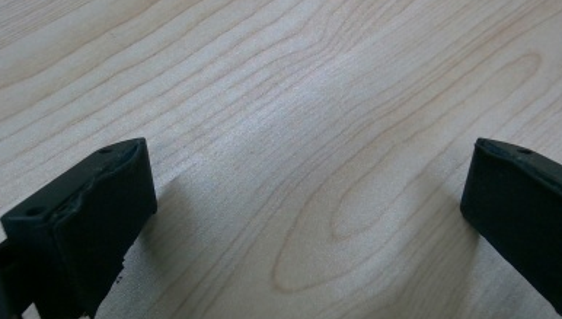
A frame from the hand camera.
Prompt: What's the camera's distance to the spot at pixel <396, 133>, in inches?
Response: It's about 4.2 inches away.

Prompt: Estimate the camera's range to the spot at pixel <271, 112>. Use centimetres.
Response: Close to 10.9 centimetres.

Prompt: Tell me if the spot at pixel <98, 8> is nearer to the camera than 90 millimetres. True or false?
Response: false

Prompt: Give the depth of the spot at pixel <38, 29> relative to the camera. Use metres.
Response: Looks like 0.122 metres.

